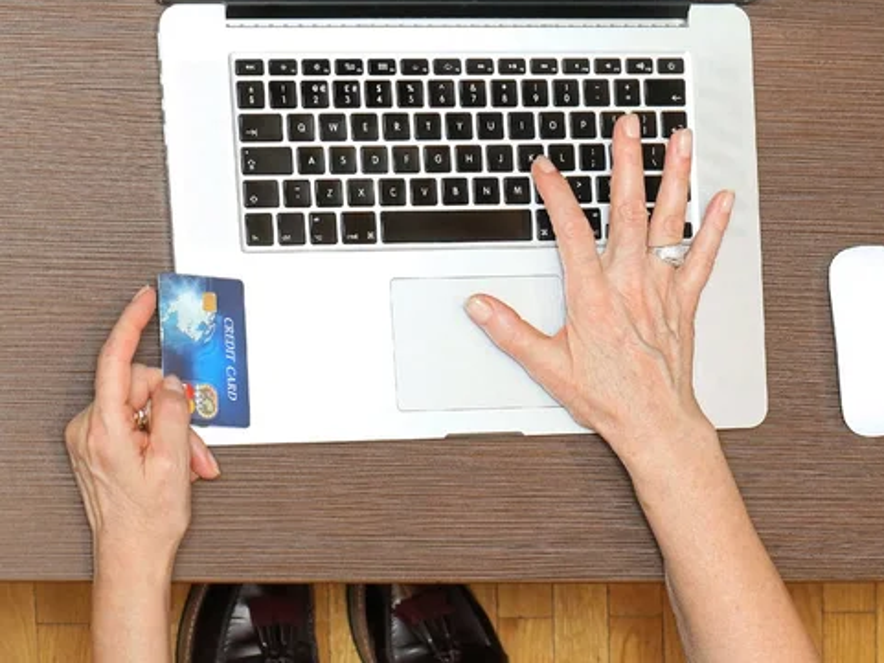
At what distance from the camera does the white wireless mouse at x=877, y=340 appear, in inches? It's about 44.0 in away.
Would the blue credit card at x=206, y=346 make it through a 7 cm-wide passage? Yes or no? yes
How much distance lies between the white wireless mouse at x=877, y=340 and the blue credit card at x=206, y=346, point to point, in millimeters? About 396 mm.
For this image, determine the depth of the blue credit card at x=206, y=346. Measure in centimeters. I'd estimate 107.3 cm.
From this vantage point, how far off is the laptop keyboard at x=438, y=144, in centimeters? 108.2 cm.
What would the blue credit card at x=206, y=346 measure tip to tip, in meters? I'd guess 0.089 m.
